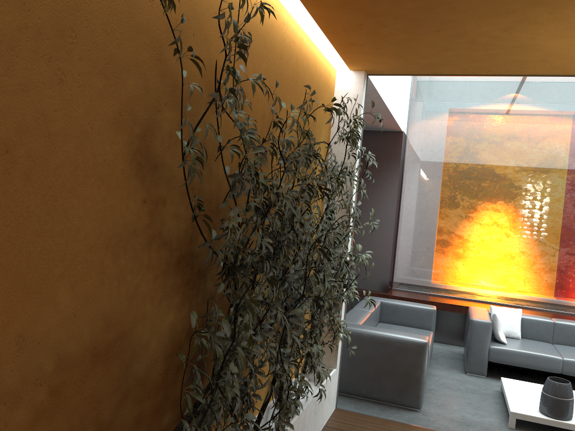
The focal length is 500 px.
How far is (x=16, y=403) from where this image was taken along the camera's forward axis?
1.39 metres

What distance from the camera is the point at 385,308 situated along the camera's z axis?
6.39 m

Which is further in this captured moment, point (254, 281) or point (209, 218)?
point (254, 281)

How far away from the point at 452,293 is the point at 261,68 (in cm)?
577

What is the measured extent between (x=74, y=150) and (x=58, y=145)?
0.07 m

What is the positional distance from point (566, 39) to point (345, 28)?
1.40 m

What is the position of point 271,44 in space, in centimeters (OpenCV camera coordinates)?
(-9, -100, 290)

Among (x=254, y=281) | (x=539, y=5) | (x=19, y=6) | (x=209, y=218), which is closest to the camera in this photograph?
(x=19, y=6)

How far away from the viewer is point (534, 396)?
15.9 feet

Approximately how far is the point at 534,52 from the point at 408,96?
4.18 m

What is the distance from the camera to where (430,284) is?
7.63 meters

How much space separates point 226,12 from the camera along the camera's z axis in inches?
92.4

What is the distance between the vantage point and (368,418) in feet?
14.1

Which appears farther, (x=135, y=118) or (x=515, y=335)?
(x=515, y=335)

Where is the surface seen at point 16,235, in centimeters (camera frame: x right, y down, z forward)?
(-73, 5, 134)

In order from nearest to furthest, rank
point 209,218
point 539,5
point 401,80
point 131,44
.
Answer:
point 131,44 → point 209,218 → point 539,5 → point 401,80

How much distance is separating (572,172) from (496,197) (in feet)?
3.45

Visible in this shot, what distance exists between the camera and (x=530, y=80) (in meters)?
7.19

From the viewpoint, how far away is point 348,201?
4321 mm

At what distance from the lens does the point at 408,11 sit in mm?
2947

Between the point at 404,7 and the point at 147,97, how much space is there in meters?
1.77

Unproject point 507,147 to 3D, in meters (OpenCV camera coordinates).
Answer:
(3.22, -0.99, 7.29)
